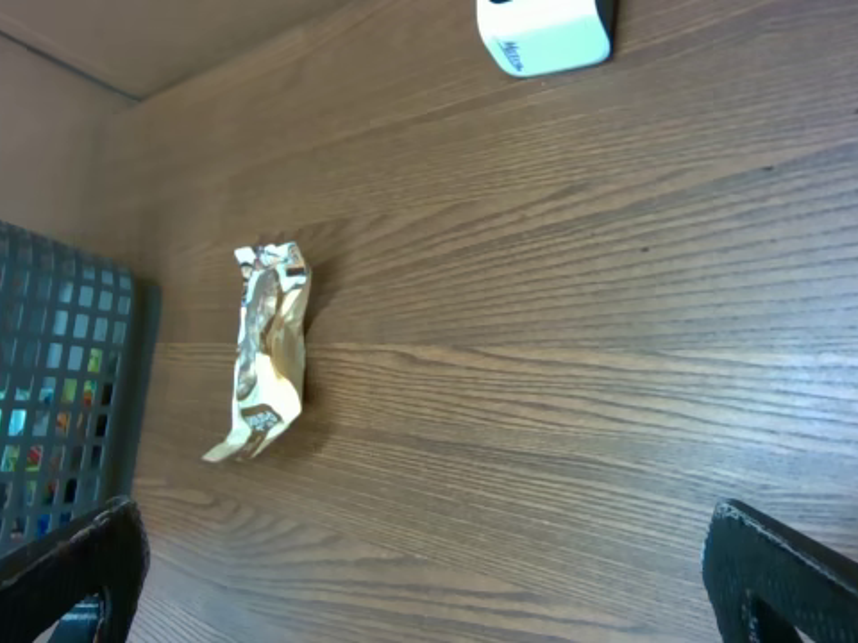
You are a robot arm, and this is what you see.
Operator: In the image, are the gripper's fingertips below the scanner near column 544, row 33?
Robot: Yes.
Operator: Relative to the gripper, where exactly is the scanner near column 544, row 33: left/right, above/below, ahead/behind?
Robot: 8.3 cm right, 8.6 cm up and 38.0 cm forward.
